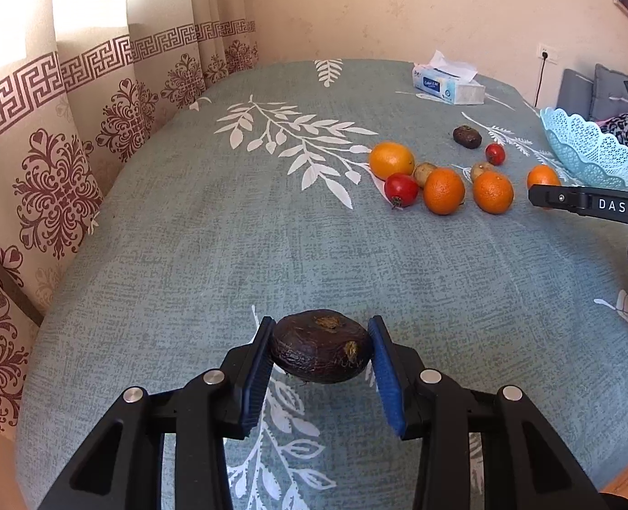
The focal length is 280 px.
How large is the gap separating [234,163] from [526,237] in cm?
29.7

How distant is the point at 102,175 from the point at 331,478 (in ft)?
1.544

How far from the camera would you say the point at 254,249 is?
197 millimetres

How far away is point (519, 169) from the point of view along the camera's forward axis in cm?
26.9

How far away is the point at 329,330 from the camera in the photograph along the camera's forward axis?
104 millimetres

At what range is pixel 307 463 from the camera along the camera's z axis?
10.3 cm

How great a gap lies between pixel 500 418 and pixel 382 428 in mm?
71

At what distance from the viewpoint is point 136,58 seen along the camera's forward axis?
0.369 metres

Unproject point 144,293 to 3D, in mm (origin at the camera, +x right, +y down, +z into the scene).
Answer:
(-117, 27, 168)

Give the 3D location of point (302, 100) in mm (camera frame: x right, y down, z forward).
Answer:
(-20, -253, 411)

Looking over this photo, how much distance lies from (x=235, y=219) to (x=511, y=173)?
1.018ft

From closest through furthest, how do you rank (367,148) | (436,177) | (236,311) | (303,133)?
(236,311)
(436,177)
(367,148)
(303,133)

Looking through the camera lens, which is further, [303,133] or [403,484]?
[303,133]

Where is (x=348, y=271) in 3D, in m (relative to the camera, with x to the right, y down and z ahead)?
(0.023, 0.011, 0.181)

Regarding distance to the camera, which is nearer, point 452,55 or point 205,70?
point 205,70

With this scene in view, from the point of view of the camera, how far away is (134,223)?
0.682 ft

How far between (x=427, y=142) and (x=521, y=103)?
0.448 metres

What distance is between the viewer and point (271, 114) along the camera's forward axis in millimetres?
376

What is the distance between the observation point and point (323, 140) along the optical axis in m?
0.314

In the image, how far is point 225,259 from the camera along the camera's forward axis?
190mm

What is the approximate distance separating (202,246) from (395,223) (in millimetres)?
148

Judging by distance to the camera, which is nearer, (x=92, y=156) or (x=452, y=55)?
(x=92, y=156)

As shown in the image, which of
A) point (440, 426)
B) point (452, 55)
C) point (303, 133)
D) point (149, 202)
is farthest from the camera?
point (452, 55)
